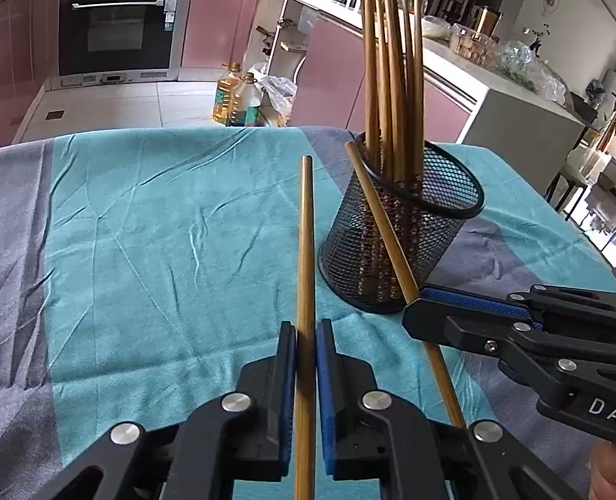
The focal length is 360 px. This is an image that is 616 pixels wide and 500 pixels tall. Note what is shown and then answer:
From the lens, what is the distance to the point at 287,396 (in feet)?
0.28

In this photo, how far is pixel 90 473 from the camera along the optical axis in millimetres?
52

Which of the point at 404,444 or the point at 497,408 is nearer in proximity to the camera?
the point at 404,444

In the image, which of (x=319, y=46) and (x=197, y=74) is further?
(x=197, y=74)

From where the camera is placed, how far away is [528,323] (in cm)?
12.1

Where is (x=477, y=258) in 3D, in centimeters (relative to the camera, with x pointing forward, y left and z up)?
(32.3, -16.4, -0.9)

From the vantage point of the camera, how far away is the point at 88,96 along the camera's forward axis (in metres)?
1.76

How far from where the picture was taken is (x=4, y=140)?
1.09 m

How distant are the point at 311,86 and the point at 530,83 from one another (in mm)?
817

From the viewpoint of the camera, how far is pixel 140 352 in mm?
181

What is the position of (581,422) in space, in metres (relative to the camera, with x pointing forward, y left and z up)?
(0.082, -0.090, -0.057)

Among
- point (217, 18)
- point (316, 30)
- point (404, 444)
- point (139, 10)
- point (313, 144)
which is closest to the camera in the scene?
point (404, 444)

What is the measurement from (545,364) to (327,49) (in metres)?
1.30

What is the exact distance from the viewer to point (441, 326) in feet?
0.46

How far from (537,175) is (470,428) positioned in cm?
114.8

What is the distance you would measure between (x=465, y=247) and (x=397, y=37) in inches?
8.17

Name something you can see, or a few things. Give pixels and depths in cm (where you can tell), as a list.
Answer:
- oven (118,25): 166.5 cm
- black mesh cup (402,236)

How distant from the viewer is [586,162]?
4.28 meters
